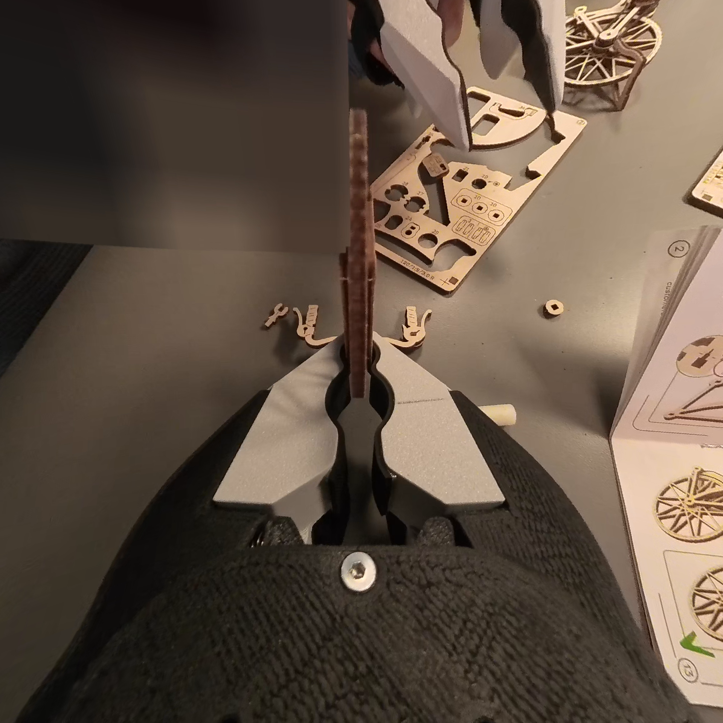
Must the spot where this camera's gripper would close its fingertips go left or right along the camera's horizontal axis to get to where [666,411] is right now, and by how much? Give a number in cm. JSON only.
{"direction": "right", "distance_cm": 12.7}

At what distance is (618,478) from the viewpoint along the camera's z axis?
131 millimetres

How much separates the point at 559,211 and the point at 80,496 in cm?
30.7

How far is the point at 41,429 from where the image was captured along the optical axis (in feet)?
0.544

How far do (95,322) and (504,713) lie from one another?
24.7cm

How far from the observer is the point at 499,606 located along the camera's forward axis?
4.6cm

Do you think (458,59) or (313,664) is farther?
(458,59)

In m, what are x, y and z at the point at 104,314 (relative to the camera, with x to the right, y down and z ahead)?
(-0.162, -0.029, 0.191)

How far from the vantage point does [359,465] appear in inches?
5.65

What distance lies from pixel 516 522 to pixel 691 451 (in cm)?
13.3

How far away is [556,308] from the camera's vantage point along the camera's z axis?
0.532 ft

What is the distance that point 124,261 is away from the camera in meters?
0.205

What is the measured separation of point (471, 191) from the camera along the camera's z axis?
0.638ft

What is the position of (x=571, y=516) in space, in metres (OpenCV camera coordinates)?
(0.043, 0.032, 0.062)

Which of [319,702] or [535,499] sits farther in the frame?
[535,499]

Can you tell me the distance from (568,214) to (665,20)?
227 mm

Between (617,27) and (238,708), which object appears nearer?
(238,708)

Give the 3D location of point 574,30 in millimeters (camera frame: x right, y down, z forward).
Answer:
(158, -246, 225)

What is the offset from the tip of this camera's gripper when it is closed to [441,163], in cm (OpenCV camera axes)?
(5.4, -11.9, 4.9)

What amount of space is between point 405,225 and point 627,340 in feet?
0.445

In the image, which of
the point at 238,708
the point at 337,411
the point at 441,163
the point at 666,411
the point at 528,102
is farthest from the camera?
the point at 528,102

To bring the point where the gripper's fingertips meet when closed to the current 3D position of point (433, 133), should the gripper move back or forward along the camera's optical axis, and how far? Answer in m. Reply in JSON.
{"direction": "forward", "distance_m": 0.065}

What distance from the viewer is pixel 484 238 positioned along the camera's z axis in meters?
0.181

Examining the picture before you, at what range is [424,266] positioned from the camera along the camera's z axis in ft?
0.594

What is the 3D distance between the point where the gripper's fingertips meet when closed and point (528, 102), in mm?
227

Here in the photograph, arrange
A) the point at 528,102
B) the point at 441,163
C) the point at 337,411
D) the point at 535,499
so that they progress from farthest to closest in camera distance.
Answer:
the point at 528,102 > the point at 441,163 > the point at 337,411 > the point at 535,499

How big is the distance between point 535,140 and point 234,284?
227 mm
